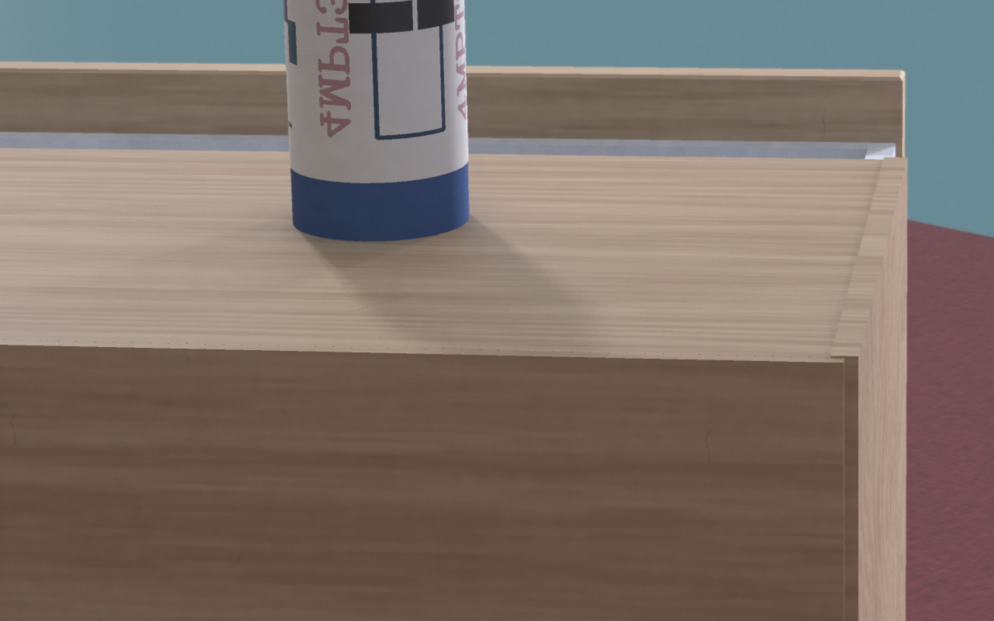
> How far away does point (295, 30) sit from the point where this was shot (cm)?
95.2
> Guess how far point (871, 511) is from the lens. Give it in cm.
90.4
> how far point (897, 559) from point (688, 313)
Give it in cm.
15.8
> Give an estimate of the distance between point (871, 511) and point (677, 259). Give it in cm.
7.9
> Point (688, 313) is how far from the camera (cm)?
88.5
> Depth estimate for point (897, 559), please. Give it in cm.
101.5
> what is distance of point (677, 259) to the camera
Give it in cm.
93.2
